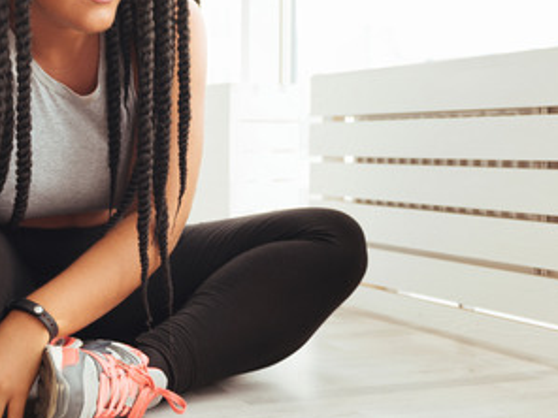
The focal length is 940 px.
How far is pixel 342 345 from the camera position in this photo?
1.66 metres

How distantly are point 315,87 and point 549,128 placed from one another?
0.65 m

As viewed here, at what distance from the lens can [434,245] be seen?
1.83 meters

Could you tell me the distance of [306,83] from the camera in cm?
281

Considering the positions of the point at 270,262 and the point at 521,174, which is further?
the point at 521,174

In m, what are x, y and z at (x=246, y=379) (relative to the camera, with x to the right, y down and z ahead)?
(-0.05, 0.25, 1.39)

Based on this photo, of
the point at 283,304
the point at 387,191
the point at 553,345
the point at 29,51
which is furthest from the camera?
the point at 387,191

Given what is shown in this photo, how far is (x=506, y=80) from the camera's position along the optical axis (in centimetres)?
167

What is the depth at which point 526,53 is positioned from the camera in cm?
162

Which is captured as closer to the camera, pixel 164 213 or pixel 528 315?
pixel 164 213

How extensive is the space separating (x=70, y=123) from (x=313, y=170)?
107 centimetres

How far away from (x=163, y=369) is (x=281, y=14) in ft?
6.54

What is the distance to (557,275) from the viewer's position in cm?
160

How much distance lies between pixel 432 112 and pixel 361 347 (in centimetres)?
48

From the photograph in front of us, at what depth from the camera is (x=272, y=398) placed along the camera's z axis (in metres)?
1.28

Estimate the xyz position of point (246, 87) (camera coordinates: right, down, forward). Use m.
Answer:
(-0.09, -0.31, 2.42)

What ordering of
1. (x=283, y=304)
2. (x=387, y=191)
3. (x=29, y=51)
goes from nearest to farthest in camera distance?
(x=29, y=51)
(x=283, y=304)
(x=387, y=191)

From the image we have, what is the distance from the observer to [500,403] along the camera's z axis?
1.30 m

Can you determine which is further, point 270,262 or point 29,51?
point 270,262

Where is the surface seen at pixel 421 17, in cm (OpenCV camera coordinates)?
(36, -49, 242)

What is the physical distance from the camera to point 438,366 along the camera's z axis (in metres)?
1.53

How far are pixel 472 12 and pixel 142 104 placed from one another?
130 centimetres

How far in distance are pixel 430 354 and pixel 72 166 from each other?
744mm
